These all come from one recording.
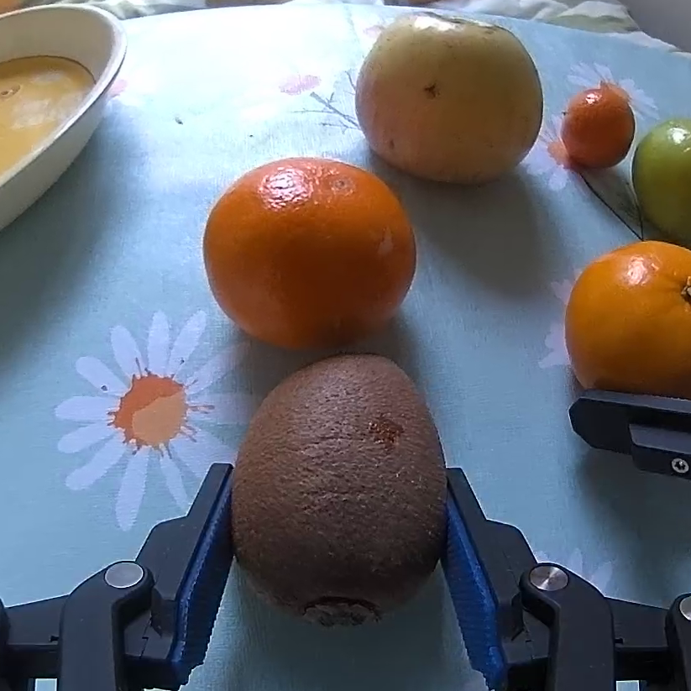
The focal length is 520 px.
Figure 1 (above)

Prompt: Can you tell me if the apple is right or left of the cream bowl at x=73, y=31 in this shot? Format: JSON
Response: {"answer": "right"}

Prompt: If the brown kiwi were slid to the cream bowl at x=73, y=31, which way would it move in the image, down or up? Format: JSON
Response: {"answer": "up"}

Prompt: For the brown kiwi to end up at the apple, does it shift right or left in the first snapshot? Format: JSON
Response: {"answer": "right"}

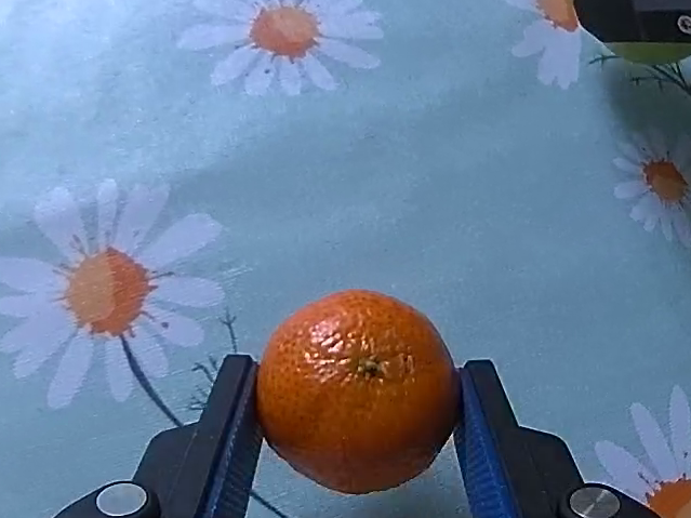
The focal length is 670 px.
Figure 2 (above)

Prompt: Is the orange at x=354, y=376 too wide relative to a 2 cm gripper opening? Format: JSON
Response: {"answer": true}

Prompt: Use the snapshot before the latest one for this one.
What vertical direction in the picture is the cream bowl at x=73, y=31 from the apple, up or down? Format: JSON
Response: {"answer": "up"}

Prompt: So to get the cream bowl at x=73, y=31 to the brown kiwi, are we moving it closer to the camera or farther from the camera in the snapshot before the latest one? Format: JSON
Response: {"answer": "closer"}

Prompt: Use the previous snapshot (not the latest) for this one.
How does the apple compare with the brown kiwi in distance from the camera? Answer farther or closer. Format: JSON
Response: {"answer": "farther"}

